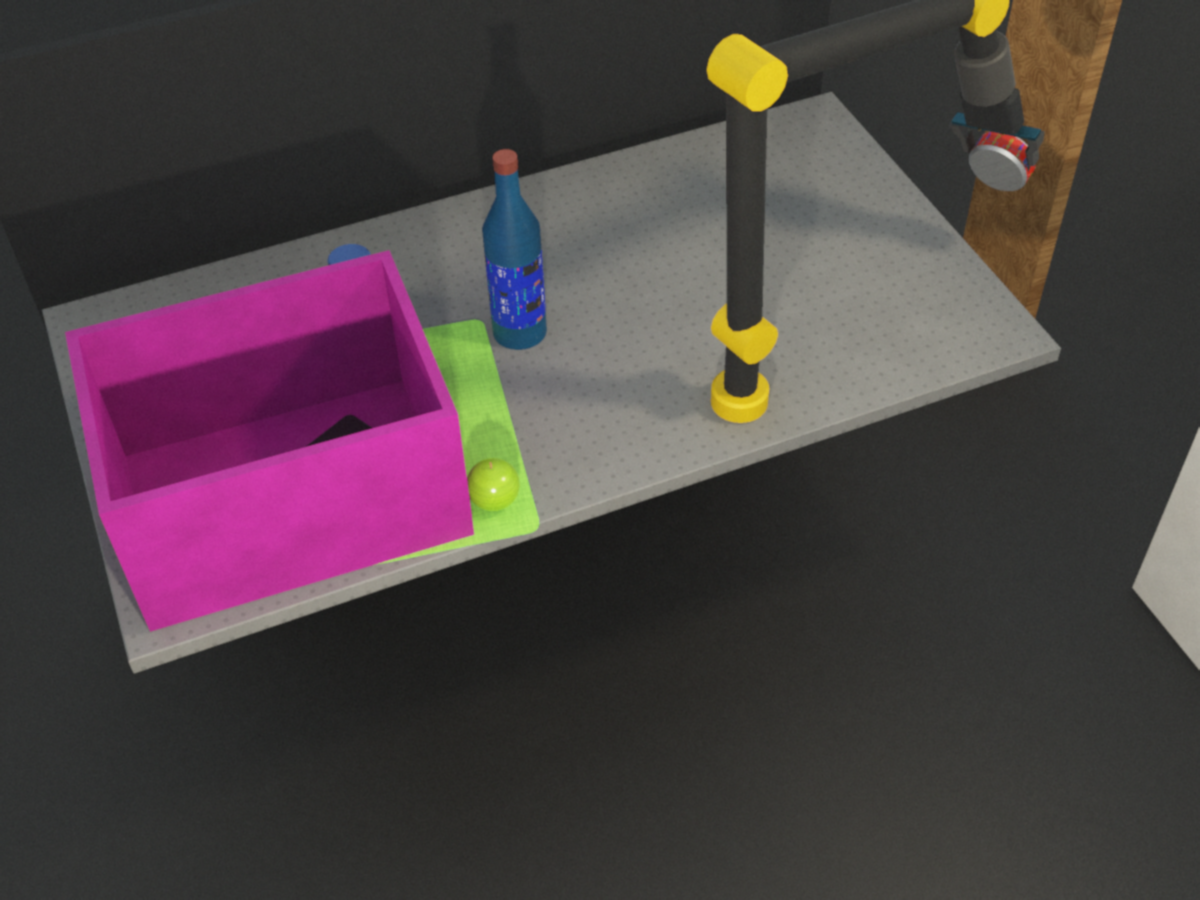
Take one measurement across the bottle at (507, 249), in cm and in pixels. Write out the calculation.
Actual size ≈ 7.3 cm
Edges: (484, 252), (540, 246)
Size in pixels = √((540 − 484)² + (252 − 246)²) = 56 px
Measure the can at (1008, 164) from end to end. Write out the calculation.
Actual size ≈ 8.4 cm
Edges: (976, 143), (1028, 178)
Size in pixels = √((1028 − 976)² + (178 − 143)²) = 63 px
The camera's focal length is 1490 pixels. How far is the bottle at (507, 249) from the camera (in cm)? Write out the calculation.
Distance = focal length × actual size ÷ size in pixels = 1490 × 7.3 ÷ 56 = 194.2 cm
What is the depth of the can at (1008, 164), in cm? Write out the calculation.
Distance = focal length × actual size ÷ size in pixels = 1490 × 8.4 ÷ 63 = 198.7 cm
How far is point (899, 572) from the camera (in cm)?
254.4
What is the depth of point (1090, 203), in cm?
317.7
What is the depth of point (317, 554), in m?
1.761
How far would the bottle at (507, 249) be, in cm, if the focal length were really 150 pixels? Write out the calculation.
Distance = focal length × actual size ÷ size in pixels = 150 × 7.3 ÷ 56 = 19.6 cm
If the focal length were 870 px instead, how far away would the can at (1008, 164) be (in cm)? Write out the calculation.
Distance = focal length × actual size ÷ size in pixels = 870 × 8.4 ÷ 63 = 116.0 cm
